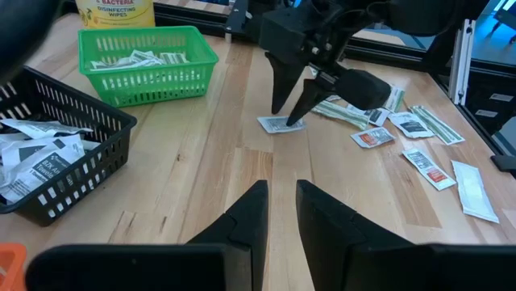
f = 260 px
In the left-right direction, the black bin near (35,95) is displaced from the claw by 25.4 cm left.
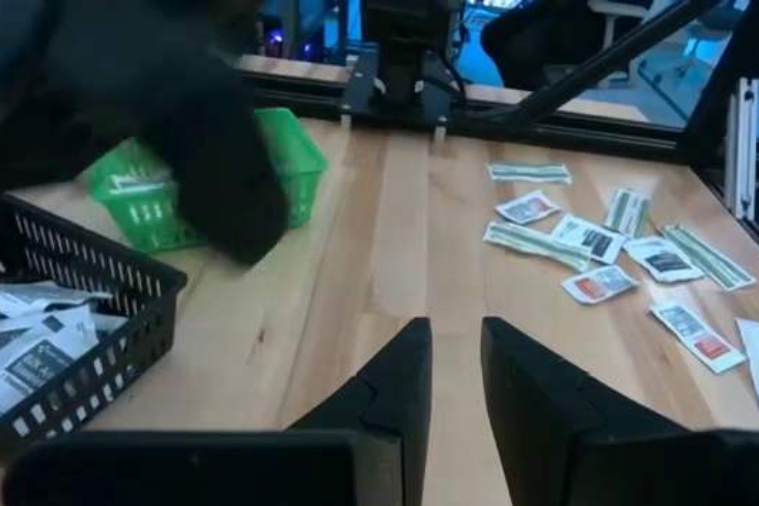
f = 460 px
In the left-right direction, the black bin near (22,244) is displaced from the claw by 26.1 cm left.
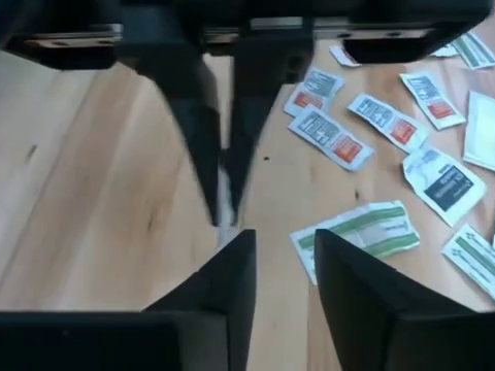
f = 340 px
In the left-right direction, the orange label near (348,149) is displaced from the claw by 5.7 cm right.
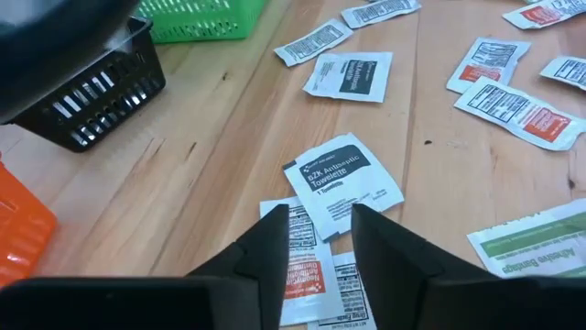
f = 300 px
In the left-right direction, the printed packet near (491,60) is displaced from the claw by 12.3 cm right.
